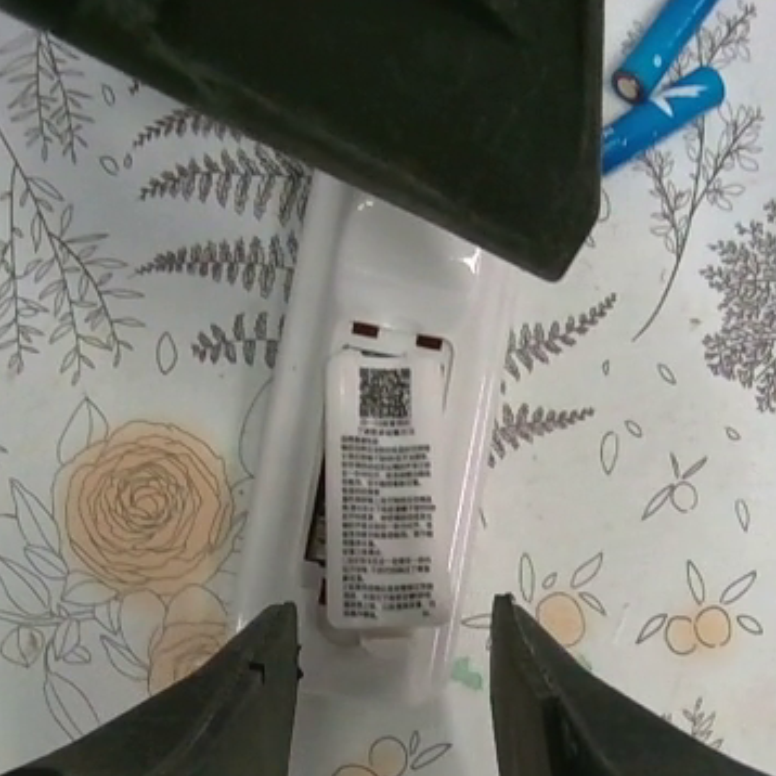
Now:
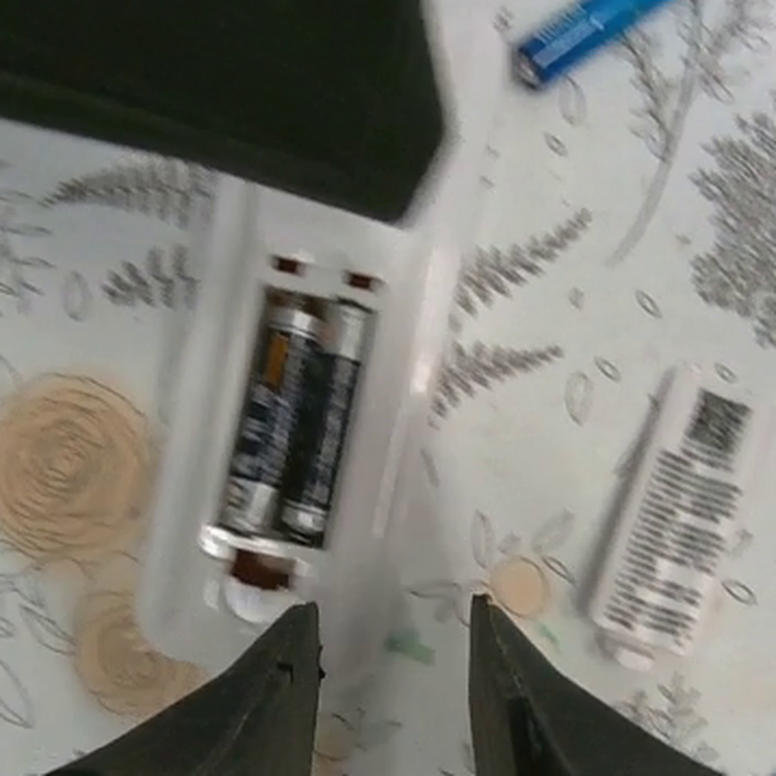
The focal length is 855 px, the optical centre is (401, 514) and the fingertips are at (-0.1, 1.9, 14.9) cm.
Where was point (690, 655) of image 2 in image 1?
[708, 681]
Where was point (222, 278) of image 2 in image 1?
[303, 337]
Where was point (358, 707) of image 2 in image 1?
[414, 730]
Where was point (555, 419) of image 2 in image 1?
[590, 471]
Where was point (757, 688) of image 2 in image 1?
[766, 710]
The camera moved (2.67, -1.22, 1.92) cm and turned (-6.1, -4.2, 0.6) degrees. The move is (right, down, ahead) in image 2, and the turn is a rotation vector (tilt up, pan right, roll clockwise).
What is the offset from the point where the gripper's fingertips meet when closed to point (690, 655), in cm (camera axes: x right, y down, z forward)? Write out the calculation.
Match in image 1: (708, 681)
Lens distortion: small
Corrected for the turn = (708, 681) rotated by (6.1, 4.2, -0.6) degrees = (777, 588)
Parallax in x = 777 − 690 = 87 px
Pixels from centre = 777 − 401 = 376 px
Depth = (focal length × move right − pixels from centre × move ahead) ÷ parallax = (855 × 2.67 − 376 × 1.92) ÷ 87 = (2282.85 − 721.92) ÷ 87 = 1560.93 ÷ 87 = 17.9 cm
Right of the camera = (x − centre x) × depth ÷ focal length = (690 − 401) × 17.9 ÷ 855 = 6.1 cm
Down from the camera = (y − centre y) × depth ÷ focal length = (655 − 514) × 17.9 ÷ 855 = 3.0 cm
Offset = (right, down, depth) − fingertips = (6.1, 3.0, 17.9) − (-0.1, 1.9, 14.9) = (6.2, 1.1, 3.0) cm
Between the fingers? no
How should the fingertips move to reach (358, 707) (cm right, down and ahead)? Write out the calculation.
Match in image 1: (414, 730)
Lens distortion: small
Corrected for the turn = (414, 730) rotated by (6.1, 4.2, -0.6) degrees = (478, 635)
Parallax in x = 478 − 358 = 120 px
Pixels from centre = 478 − 401 = 77 px
Depth = (focal length × move right − pixels from centre × move ahead) ÷ parallax = (855 × 2.67 − 77 × 1.92) ÷ 120 = (2282.85 − 147.84) ÷ 120 = 2135.01 ÷ 120 = 17.8 cm
Right of the camera = (x − centre x) × depth ÷ focal length = (358 − 401) × 17.8 ÷ 855 = -0.9 cm
Down from the camera = (y − centre y) × depth ÷ focal length = (707 − 514) × 17.8 ÷ 855 = 4.0 cm
Offset = (right, down, depth) − fingertips = (-0.9, 4.0, 17.8) − (-0.1, 1.9, 14.9) = (-0.8, 2.1, 2.9) cm
Between the fingers? no
